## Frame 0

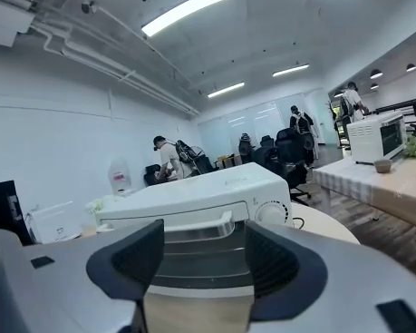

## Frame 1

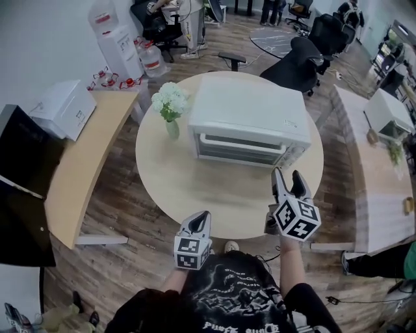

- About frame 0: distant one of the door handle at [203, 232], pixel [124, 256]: the door handle at [203, 232]
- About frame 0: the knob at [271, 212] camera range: 20.0 cm
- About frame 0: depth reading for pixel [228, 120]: 578.9 cm
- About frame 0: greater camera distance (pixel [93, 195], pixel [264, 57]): pixel [264, 57]
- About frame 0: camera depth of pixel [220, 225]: 17.6 cm
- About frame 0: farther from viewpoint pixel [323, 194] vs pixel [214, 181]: pixel [323, 194]
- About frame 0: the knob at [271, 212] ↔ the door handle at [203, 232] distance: 10.6 cm
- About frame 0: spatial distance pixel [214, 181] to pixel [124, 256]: 26.0 cm
